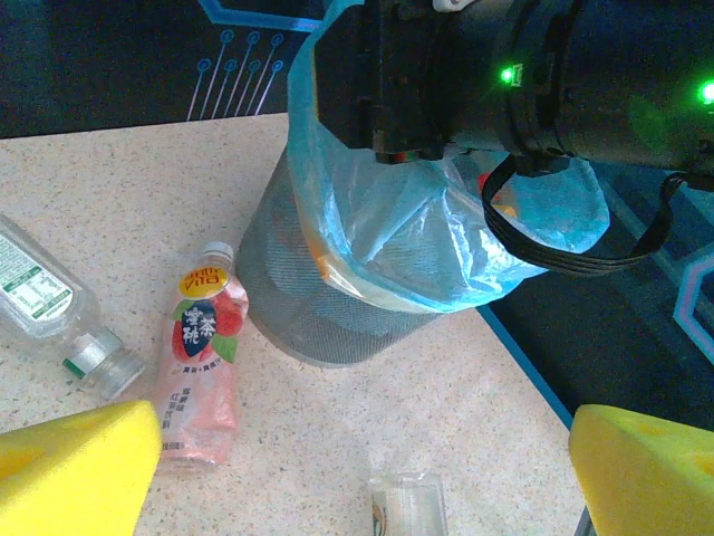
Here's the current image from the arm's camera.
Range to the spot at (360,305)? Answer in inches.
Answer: about 14.1 inches
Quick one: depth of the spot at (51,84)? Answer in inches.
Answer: about 16.0 inches
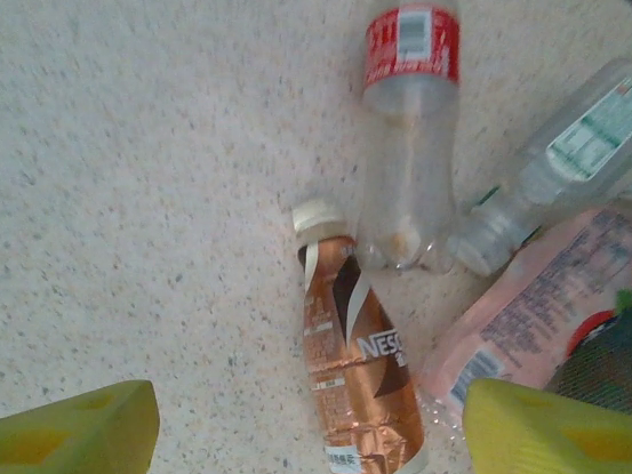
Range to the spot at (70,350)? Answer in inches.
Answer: about 10.8 inches
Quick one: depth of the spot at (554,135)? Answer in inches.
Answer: about 11.0 inches
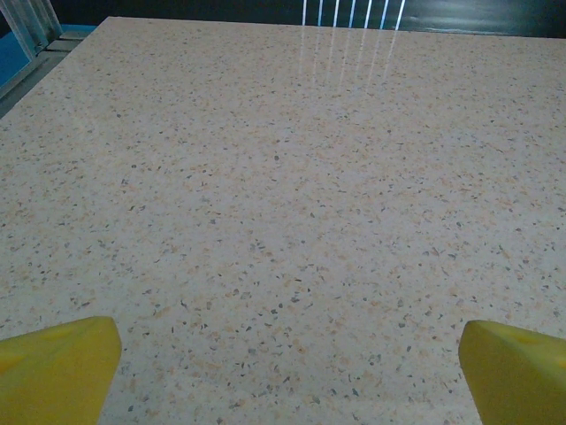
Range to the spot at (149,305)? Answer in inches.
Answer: about 6.7 inches
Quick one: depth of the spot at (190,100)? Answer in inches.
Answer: about 11.5 inches
